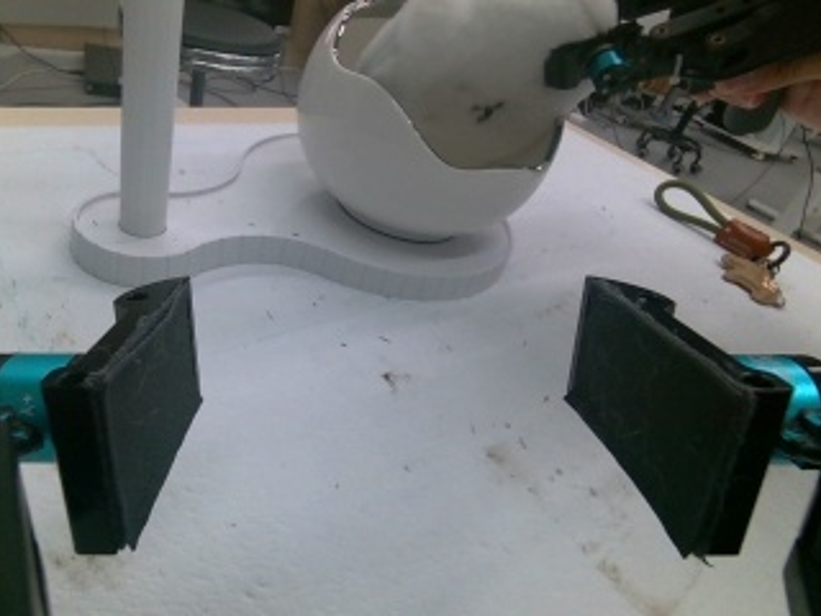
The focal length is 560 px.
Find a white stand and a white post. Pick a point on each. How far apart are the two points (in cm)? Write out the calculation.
White stand: at (224, 234), depth ≈ 25.6 cm
White post: at (150, 137), depth ≈ 21.8 cm
Gap in the image plane ≈ 4.0 cm
Depth gap = 25.6 - 21.8 = 3.8 cm
Straight-line distance = √(gap in the image plane² + depth gap²) = √(4.0² + 3.8²) = 5.5 cm
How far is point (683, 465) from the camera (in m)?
0.08
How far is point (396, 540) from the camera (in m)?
0.17
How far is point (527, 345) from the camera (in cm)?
27.1
